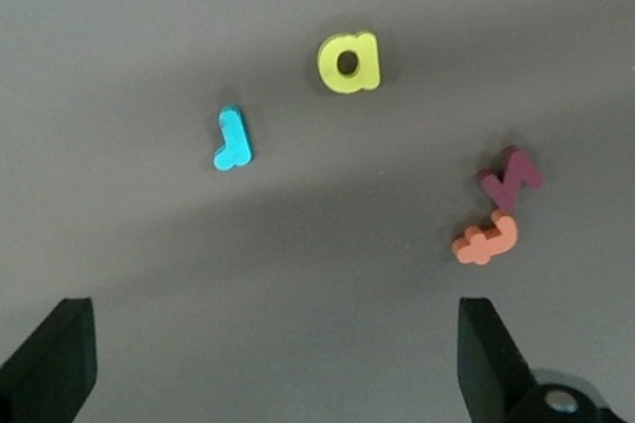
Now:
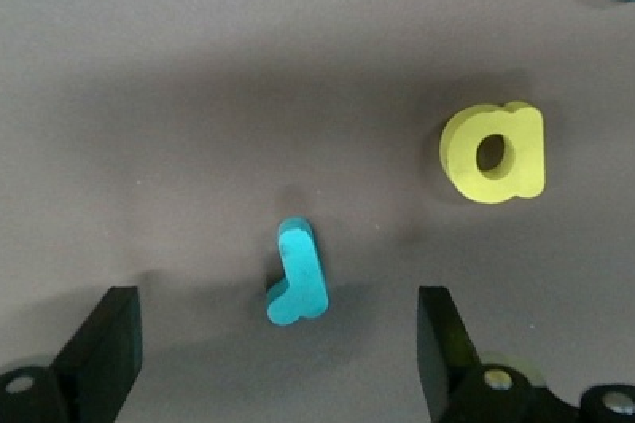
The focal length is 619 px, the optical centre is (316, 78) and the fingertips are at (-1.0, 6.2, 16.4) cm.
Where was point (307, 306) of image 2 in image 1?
[238, 157]
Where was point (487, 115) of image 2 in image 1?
[342, 38]
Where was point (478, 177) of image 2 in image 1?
[338, 76]
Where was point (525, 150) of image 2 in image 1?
[366, 60]
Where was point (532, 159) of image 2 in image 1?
[371, 65]
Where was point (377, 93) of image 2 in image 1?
[278, 27]
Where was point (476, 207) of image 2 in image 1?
[338, 96]
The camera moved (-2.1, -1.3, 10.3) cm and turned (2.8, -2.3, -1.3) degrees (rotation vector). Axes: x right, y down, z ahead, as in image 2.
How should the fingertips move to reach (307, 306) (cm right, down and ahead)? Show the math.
Same point in image 1: (238, 157)
Lens distortion: small
With the camera's turn undone = (238, 157) rotated by (-2.8, 2.3, 1.3) degrees = (261, 186)
Disparity in y = 186 - 306 = -120 px
Pixels from centre = 186 - 78 = 108 px
Depth = (focal length * move down - pixels from centre * move ahead) / disparity = (619 * (-1.3) - 108 * 10.3) / (-120) = (-804.7 - 1112.4) / (-120) = -1917.1 / (-120) = 16.0 cm
Right of the camera = (x - centre x) * depth / focal length = (307 - 316) * 16.0 / 619 = -0.2 cm
Down from the camera = (y - centre y) * depth / focal length = (306 - 78) * 16.0 / 619 = 5.9 cm
From the fingertips = (right, down, depth) - fingertips = (-0.2, 5.9, 16.0) - (-1.0, 6.2, 16.4) = (0.8, -0.3, -0.4) cm
Would the fingertips close on that exact spot? yes
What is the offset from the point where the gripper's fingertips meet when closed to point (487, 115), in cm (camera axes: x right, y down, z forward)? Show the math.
Same point in image 1: (342, 38)
Lens distortion: small
With the camera's turn undone = (342, 38) rotated by (-2.8, 2.3, 1.3) degrees = (367, 69)
Disparity in x = 367 - 487 = -120 px
Pixels from centre = 367 - 316 = 51 px
Depth = (focal length * move right - pixels from centre * move ahead) / disparity = (619 * (-2.1) - 51 * 10.3) / (-120) = (-1299.9 - 525.3) / (-120) = -1825.2 / (-120) = 15.2 cm
Right of the camera = (x - centre x) * depth / focal length = (487 - 316) * 15.2 / 619 = 4.2 cm
Down from the camera = (y - centre y) * depth / focal length = (115 - 78) * 15.2 / 619 = 0.9 cm
From the fingertips = (right, down, depth) - fingertips = (4.2, 0.9, 15.2) - (-1.0, 6.2, 16.4) = (5.2, -5.3, -1.2) cm
Would the fingertips close on that exact spot? no
